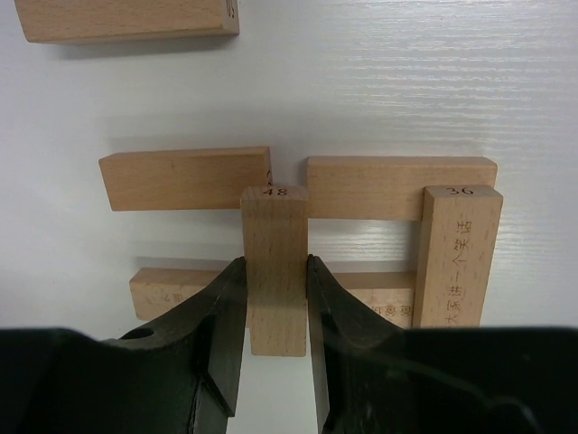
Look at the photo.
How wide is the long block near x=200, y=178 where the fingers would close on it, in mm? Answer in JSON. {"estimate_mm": 26}
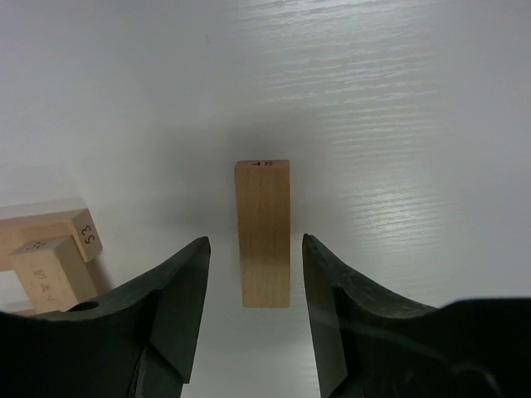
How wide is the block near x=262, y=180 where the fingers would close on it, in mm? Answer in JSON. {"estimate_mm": 24}
